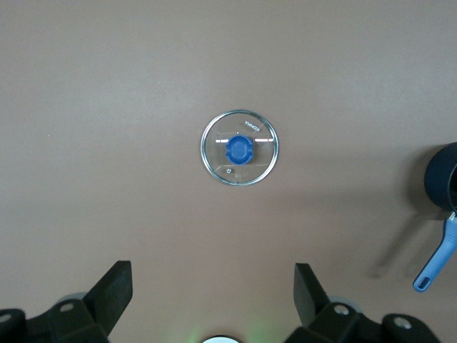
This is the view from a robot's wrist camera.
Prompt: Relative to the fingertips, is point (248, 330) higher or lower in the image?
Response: Point (248, 330) is lower in the image.

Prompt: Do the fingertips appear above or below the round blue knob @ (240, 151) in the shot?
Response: The fingertips appear below the round blue knob @ (240, 151) in the shot.

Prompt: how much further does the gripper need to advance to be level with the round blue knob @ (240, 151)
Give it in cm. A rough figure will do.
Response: Around 41 centimetres forward.

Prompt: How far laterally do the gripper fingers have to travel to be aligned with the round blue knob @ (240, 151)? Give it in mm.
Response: Best guess: 29 millimetres to the right.

